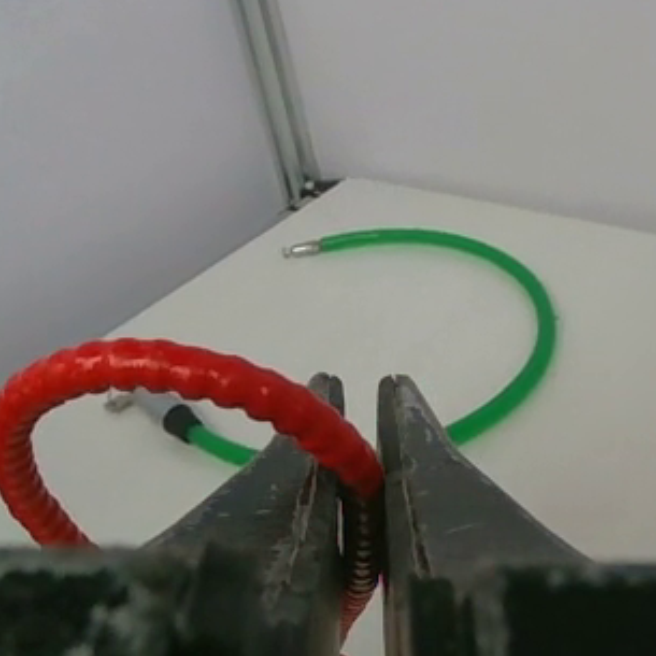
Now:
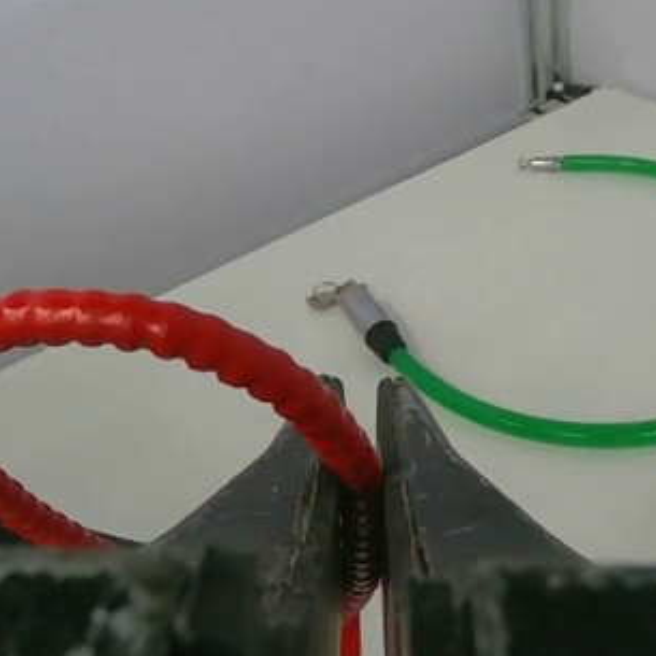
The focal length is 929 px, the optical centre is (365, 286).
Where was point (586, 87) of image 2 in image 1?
[332, 181]
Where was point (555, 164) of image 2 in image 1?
[314, 247]
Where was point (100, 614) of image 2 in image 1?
on the gripper
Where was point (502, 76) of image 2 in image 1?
[257, 184]
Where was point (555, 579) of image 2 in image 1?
on the gripper
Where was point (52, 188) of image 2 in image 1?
out of view
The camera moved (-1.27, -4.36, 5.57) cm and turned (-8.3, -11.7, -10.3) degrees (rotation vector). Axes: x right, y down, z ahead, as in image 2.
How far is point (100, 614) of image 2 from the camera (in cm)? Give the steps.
In image 1: it moves with the camera, so can't triangulate
Depth by eye ~ 3.5 cm
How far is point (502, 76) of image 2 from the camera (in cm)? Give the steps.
In image 1: (257, 184)
Lens distortion: small
With the camera's turn undone = (257, 184) rotated by (8.3, 11.7, 10.3) degrees = (479, 44)
Disparity in y = 44 - 76 = -32 px
Pixels from centre = 44 - 286 = -242 px
Depth = (focal length * move down - pixels from centre * move ahead) / disparity = (929 * (-4.36) - (-242) * 5.57) / (-32) = (-4050.44 - (-1347.94)) / (-32) = -2702.5 / (-32) = 84.5 cm
